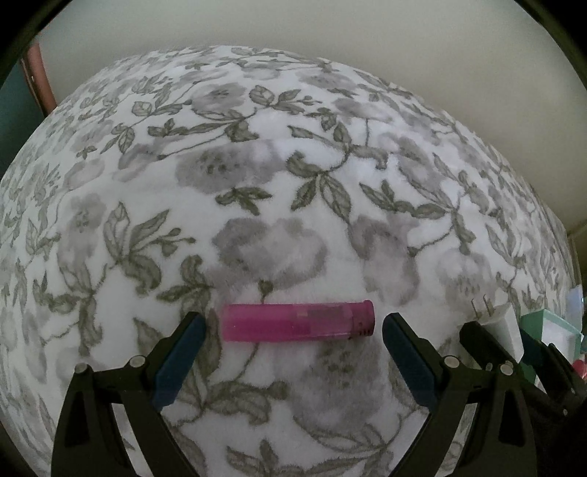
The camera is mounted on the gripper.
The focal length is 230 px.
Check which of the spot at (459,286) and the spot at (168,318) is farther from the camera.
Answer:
The spot at (459,286) is more distant.
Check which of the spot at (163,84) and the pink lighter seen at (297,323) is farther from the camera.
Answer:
The spot at (163,84) is more distant.
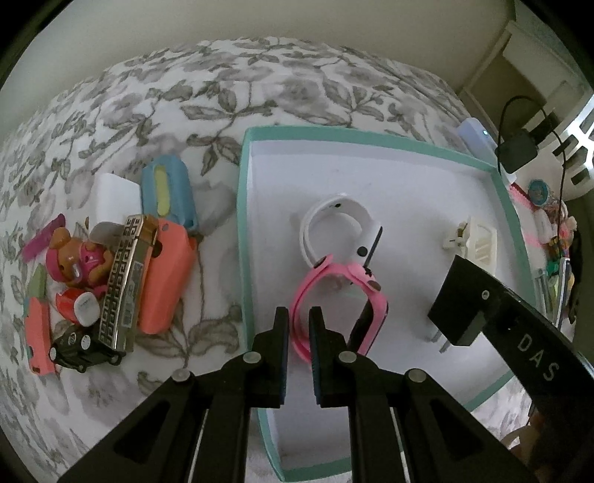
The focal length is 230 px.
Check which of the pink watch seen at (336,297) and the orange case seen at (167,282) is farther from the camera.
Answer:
The pink watch is more distant.
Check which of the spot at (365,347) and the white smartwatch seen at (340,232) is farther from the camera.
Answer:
The white smartwatch seen at (340,232) is more distant.
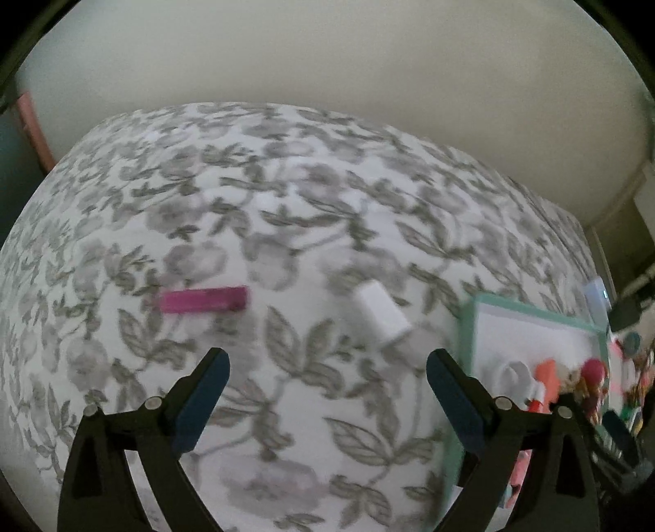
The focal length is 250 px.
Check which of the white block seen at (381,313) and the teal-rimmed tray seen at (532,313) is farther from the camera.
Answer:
The teal-rimmed tray is more distant.
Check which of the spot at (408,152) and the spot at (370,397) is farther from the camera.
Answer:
The spot at (408,152) is more distant.
